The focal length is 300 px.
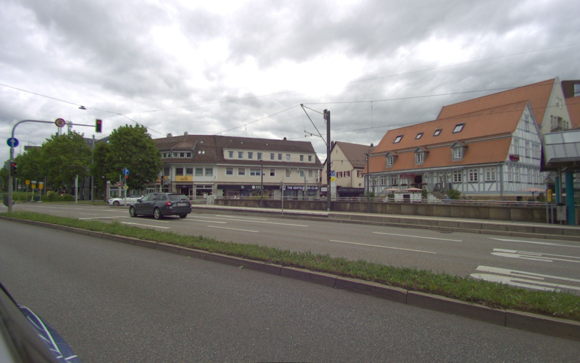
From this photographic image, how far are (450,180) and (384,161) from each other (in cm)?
1057

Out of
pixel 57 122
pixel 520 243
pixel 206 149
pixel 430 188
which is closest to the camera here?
pixel 520 243

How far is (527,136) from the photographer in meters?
32.3

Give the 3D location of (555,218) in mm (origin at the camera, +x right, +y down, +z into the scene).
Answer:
(13695, 1896, 15287)

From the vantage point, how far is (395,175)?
37.3 m

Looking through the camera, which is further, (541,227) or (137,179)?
(137,179)

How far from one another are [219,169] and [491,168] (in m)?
38.9

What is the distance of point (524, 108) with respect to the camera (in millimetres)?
32239

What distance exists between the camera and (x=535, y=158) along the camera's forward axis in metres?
33.6

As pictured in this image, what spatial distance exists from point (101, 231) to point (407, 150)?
38007 millimetres

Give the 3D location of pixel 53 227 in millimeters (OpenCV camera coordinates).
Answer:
(-9180, 1791, 11910)

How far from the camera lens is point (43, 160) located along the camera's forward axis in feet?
213

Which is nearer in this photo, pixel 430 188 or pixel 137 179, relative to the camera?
pixel 430 188

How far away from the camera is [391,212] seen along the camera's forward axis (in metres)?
20.2

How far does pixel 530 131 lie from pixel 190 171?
47.1 m

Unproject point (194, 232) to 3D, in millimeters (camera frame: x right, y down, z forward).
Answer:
(-3484, 1938, 11587)

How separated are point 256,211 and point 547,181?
31.4 meters

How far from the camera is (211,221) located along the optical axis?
16795 mm

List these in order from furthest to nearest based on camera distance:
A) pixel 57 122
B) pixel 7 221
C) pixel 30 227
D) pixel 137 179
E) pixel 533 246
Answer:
pixel 137 179 → pixel 57 122 → pixel 7 221 → pixel 30 227 → pixel 533 246

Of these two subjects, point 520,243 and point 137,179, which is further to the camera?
point 137,179

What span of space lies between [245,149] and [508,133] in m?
38.7

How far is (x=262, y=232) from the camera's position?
1191 centimetres

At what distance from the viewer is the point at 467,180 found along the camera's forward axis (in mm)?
32163
